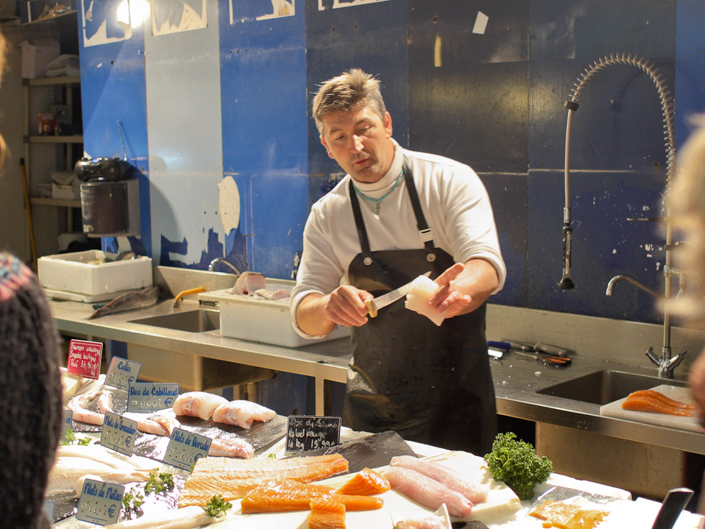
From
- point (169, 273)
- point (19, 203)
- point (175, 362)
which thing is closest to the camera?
point (175, 362)

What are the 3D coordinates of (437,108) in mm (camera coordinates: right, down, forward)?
(433, -796, 4455)

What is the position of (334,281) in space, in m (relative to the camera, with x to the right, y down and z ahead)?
(-0.07, 0.07, 3.45)

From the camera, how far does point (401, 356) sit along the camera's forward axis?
330 cm

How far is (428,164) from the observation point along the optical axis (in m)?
3.40

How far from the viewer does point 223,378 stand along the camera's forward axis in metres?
4.66

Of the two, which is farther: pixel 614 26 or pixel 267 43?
pixel 267 43

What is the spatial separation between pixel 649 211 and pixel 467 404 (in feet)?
4.03

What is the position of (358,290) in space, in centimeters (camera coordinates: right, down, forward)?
(2, 10, 319)

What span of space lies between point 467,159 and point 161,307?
7.71 feet

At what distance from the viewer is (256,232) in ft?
17.7

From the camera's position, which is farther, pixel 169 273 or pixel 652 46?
pixel 169 273

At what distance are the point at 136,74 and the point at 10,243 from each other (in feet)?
9.30

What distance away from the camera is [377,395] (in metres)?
3.34

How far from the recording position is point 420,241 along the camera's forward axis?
3.33 meters

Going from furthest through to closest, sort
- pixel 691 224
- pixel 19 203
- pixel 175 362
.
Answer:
pixel 19 203 > pixel 175 362 > pixel 691 224

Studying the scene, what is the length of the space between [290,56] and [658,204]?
2339mm

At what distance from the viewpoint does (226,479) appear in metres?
2.32

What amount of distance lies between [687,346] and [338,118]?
1.74 metres

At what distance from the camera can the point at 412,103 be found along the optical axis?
4.56 m

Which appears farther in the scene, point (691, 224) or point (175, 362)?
point (175, 362)

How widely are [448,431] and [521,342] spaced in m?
1.04

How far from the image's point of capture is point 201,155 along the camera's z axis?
5615 mm
